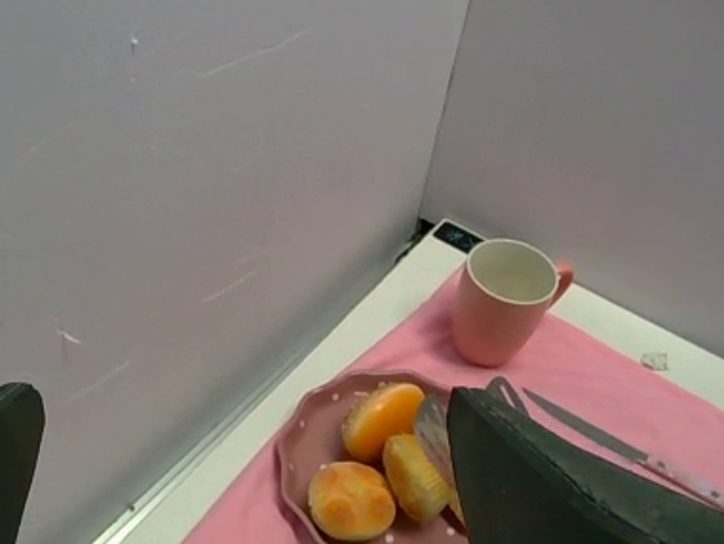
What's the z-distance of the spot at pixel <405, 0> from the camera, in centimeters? around 61.8 cm
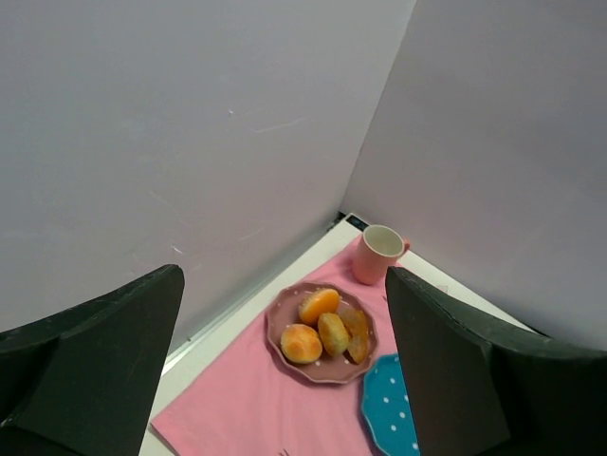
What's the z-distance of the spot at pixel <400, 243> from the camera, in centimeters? around 71.8 cm
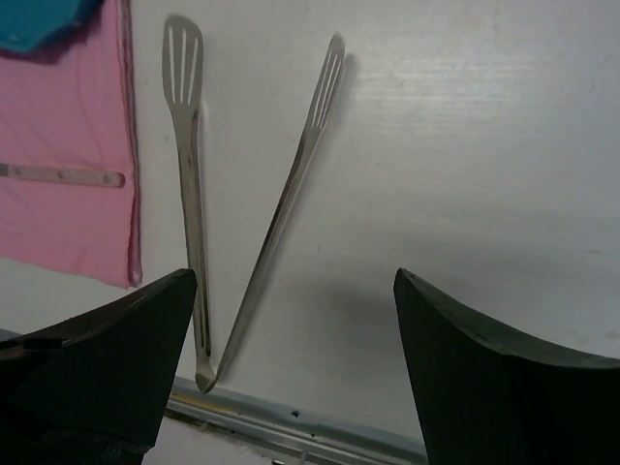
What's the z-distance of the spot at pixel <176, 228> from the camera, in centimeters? around 30.3 cm
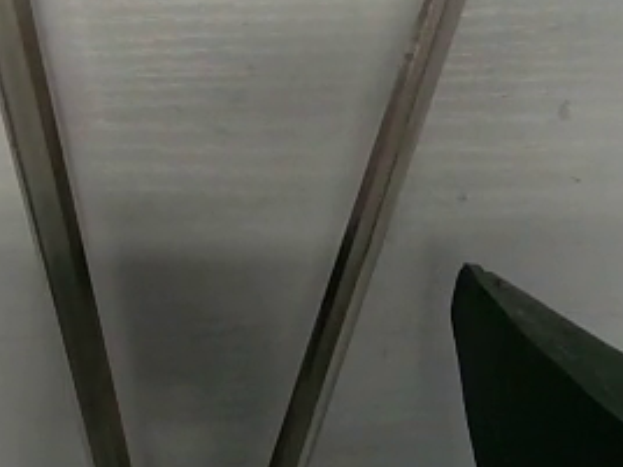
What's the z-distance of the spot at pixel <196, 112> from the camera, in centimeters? around 16.6 cm
